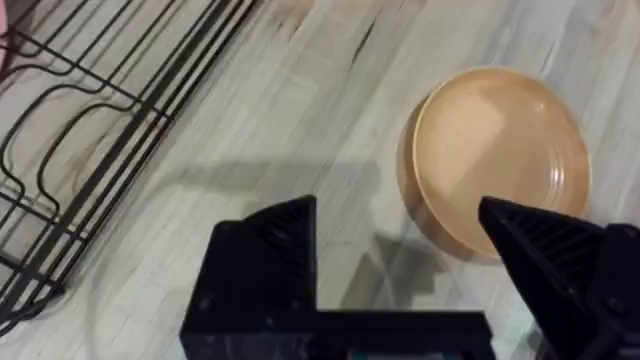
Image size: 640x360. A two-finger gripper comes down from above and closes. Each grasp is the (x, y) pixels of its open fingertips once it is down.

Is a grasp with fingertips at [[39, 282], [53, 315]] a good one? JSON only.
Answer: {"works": true}

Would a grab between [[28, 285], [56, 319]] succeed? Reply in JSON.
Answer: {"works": true}

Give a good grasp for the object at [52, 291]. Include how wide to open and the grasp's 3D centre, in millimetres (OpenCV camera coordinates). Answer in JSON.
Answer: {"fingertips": [[29, 284], [59, 316]], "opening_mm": 32, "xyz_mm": [-199, 85, 266]}

